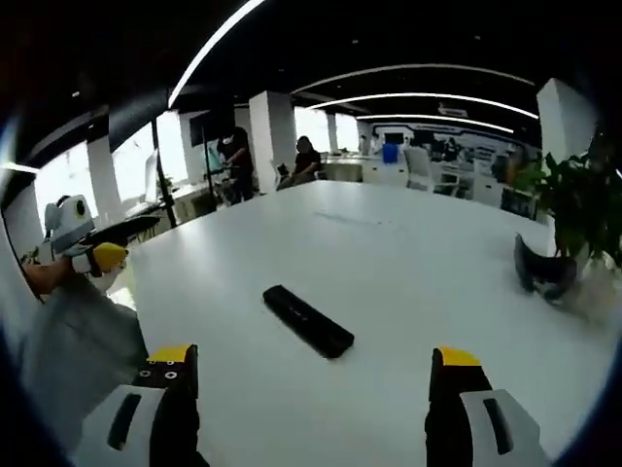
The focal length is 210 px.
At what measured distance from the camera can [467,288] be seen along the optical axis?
266mm

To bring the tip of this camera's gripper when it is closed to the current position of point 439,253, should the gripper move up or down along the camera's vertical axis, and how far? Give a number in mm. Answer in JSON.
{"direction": "up", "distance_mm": 44}

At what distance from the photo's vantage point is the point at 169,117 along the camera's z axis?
7.857 feet

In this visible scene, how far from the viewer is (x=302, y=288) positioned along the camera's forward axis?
1.056 ft

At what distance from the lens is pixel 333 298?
0.295 metres

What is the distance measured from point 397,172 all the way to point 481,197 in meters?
1.065

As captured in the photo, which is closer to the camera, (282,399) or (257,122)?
(282,399)

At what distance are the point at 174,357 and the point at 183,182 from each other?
3808 millimetres

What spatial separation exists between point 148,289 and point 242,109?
4148mm

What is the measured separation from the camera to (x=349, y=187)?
1015 mm

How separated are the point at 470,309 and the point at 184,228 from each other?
34.15 inches

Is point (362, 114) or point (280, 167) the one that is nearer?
point (280, 167)

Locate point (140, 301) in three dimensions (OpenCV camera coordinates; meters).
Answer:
(-0.345, 0.107, 0.296)

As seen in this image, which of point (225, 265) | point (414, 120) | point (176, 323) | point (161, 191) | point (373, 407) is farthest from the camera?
point (414, 120)

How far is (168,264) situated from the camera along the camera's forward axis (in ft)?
1.399

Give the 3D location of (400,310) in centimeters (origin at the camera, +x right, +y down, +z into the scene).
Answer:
(12.2, 8.6, 25.4)

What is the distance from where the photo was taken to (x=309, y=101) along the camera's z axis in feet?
12.188

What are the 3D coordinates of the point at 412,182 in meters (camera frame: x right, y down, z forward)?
(1.024, -0.669, 1.838)

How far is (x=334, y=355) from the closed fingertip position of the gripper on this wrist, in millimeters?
98

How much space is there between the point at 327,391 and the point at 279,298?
0.147 metres

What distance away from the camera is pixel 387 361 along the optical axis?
189 millimetres

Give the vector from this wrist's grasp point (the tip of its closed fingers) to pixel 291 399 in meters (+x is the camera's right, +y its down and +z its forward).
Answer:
(-0.032, 0.092, 0.033)

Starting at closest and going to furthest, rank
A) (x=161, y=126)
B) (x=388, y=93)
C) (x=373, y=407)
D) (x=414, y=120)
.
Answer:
(x=373, y=407) → (x=161, y=126) → (x=388, y=93) → (x=414, y=120)

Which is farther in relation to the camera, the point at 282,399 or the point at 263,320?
the point at 263,320

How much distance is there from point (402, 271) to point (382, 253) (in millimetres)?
72

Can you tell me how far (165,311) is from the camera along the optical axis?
274mm

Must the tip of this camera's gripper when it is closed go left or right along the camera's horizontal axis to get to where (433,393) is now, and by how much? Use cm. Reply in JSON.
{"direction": "right", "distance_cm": 4.1}
